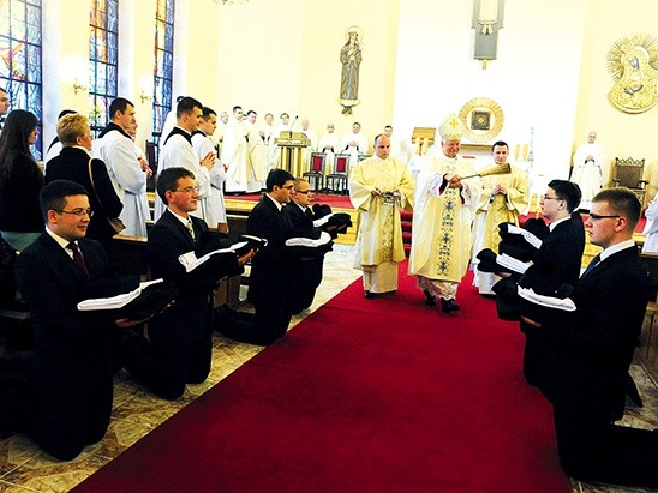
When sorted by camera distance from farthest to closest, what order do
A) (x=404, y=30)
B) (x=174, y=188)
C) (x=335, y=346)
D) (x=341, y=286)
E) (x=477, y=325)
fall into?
(x=404, y=30) > (x=341, y=286) > (x=477, y=325) > (x=335, y=346) > (x=174, y=188)

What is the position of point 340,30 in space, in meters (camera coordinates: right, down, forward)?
(0.34, -6.42, 18.38)

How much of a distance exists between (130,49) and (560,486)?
1315cm

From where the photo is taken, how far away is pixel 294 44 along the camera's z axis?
18233 mm

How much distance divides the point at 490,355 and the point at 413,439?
1.86 metres

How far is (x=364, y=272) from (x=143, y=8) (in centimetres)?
986

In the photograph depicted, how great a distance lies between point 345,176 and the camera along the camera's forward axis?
16095 mm

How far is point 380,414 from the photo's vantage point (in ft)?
12.8

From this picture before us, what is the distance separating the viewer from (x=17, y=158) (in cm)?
421

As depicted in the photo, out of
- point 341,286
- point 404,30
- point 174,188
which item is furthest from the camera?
point 404,30

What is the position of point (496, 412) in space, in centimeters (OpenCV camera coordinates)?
(110, 108, 405)

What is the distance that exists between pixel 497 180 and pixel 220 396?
190 inches

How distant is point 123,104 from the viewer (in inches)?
223

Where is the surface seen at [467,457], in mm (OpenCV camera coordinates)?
(759, 1157, 3386)

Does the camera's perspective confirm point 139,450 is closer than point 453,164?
Yes

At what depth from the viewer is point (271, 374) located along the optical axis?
4464 millimetres

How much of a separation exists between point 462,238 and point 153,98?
1057cm

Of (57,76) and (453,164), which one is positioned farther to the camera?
(57,76)

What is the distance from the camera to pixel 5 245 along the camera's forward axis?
11.7 ft

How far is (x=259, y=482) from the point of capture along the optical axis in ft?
9.83

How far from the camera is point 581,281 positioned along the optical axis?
3.24 meters

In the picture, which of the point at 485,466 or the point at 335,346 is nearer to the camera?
the point at 485,466

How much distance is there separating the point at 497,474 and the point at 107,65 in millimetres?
12887
